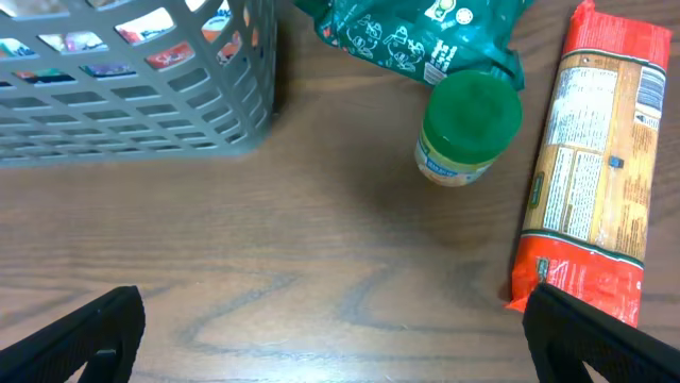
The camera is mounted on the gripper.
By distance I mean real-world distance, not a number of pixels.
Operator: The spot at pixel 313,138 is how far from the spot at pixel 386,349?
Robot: 19.9 cm
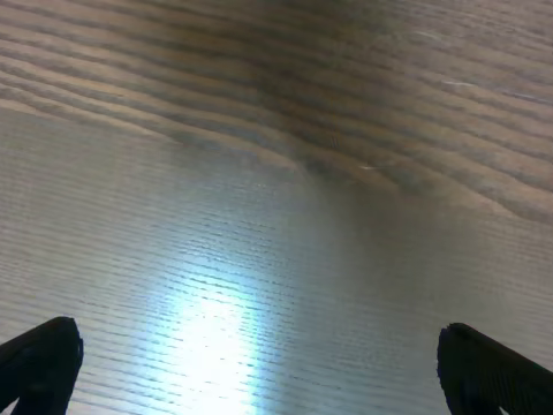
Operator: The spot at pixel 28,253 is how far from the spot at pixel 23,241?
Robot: 0.8 cm
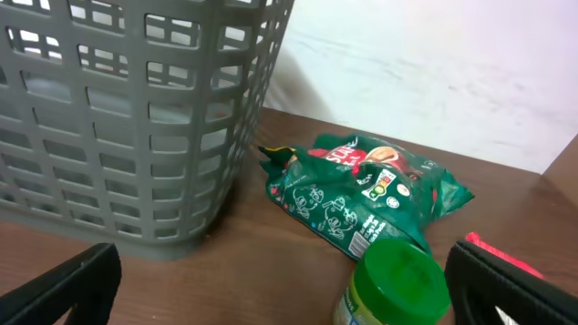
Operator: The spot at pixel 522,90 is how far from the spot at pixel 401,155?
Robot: 38.0 cm
